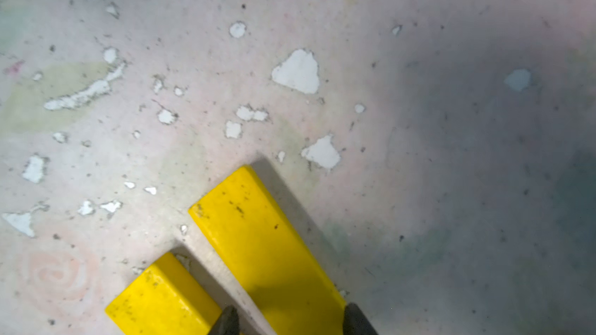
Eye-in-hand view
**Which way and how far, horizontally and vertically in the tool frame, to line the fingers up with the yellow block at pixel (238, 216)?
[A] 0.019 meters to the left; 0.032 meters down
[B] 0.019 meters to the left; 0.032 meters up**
B

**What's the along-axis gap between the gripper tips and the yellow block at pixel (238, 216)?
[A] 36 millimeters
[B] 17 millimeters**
B

